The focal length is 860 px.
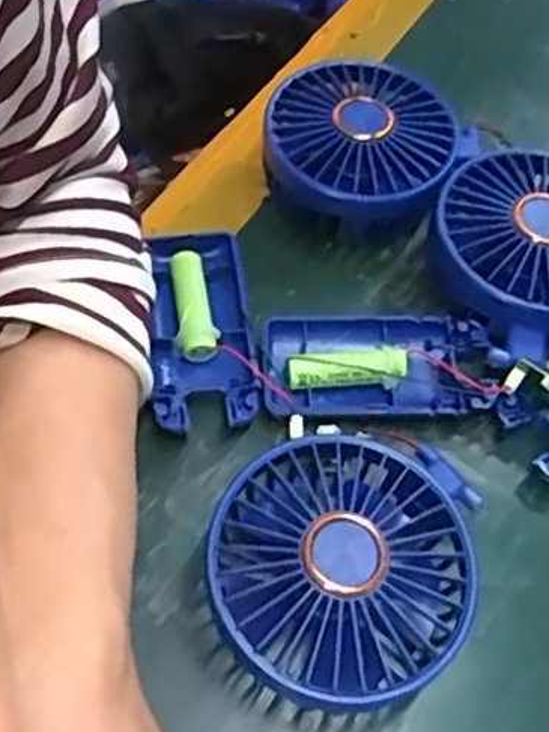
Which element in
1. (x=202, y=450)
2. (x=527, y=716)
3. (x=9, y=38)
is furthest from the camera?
(x=202, y=450)

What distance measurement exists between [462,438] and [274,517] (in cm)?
11.1

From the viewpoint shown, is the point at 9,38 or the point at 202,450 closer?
the point at 9,38

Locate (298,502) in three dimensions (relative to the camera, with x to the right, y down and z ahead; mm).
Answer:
(8, 45, 291)

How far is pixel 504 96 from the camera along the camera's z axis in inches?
18.69

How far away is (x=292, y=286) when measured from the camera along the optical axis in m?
0.393

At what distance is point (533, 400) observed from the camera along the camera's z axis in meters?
0.350

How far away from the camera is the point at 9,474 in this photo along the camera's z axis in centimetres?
26.0

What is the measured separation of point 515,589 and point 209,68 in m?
0.486

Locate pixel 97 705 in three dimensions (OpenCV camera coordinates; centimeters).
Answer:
(-4.4, 8.3, 21.7)

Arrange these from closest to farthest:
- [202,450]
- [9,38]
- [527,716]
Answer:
[9,38] → [527,716] → [202,450]

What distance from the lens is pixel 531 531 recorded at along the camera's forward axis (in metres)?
0.345

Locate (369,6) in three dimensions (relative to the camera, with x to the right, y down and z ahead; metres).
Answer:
(0.055, -0.211, 0.492)

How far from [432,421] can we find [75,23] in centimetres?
20.9

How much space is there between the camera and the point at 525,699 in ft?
1.017

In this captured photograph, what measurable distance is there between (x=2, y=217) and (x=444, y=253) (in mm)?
178

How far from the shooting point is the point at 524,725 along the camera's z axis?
0.305 m

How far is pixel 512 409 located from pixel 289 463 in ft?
0.346

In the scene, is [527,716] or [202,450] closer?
[527,716]

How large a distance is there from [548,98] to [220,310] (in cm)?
23.9

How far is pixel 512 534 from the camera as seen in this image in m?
0.343

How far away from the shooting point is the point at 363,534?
0.284 m
